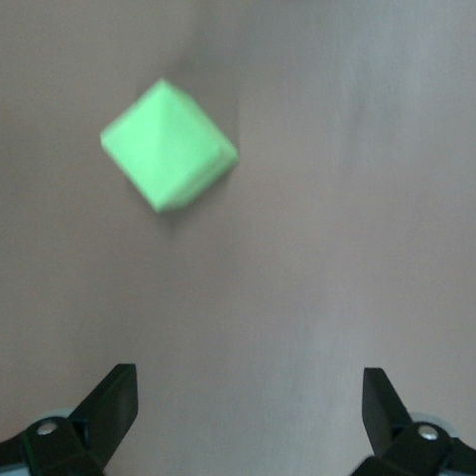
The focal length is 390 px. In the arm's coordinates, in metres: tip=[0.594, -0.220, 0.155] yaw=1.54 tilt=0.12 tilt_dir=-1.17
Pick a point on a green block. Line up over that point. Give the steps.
Green block: pixel (171, 151)
Where the gripper would land: (282, 290)
Error right in the picture ≈ -0.066 m
Error up in the picture ≈ 0.111 m
Picture right, in the arm's axes = (cos(yaw), sin(yaw)) = (cos(1.54), sin(1.54)) = (0.031, 1.000)
Picture up, in the arm's axes = (-sin(yaw), cos(yaw)) = (-1.000, 0.031)
Move = error right × picture right + error up × picture up = -0.066 × (0.031, 1.000) + 0.111 × (-1.000, 0.031) = (-0.113, -0.063) m
Target = tip + move = (0.594, -0.220) + (-0.113, -0.063) = (0.481, -0.283) m
Distance to move = √((-0.113)² + (-0.063)²) = 0.129 m
Lined up already (within 0.02 m)? 0.129 ≥ 0.02, so no
